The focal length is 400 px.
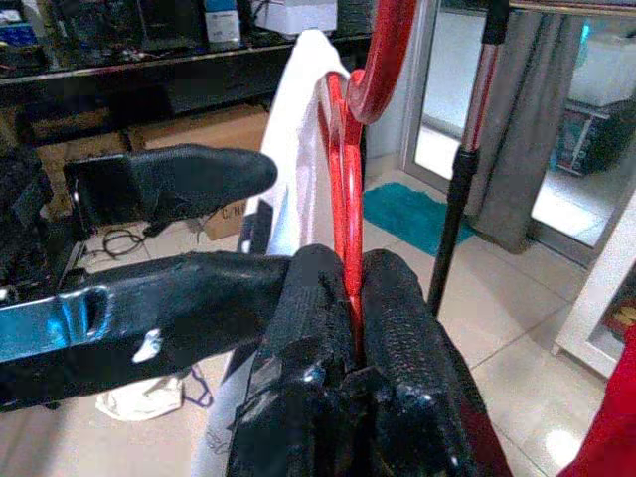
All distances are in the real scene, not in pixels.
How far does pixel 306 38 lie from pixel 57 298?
175 millimetres

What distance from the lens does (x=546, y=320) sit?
1090mm

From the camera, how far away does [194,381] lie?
39.24 inches

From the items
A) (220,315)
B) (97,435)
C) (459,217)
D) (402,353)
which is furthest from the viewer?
(97,435)

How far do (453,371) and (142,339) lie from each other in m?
0.061

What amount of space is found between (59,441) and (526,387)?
1.104 metres

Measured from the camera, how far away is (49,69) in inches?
40.52

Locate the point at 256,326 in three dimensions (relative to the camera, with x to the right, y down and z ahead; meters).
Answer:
(-0.013, 0.020, 0.088)

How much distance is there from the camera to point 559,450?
85.0cm

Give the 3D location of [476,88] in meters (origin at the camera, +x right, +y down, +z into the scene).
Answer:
(0.182, -0.166, 0.450)

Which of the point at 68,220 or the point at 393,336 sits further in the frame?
the point at 68,220

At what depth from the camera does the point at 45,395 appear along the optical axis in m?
0.081

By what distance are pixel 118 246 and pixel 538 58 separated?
4.725 feet

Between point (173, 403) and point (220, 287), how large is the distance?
3.262 feet

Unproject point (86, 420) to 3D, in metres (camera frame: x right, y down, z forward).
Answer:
(-0.546, 0.442, 0.934)

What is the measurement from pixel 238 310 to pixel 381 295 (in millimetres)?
31

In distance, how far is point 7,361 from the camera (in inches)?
2.98

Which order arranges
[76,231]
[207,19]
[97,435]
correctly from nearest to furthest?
[76,231], [97,435], [207,19]

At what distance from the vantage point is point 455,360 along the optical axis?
2.51 inches

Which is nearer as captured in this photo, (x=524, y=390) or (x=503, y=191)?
(x=524, y=390)

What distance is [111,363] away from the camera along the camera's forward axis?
81 mm

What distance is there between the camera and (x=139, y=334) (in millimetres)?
81

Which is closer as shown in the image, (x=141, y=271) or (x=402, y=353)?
(x=402, y=353)
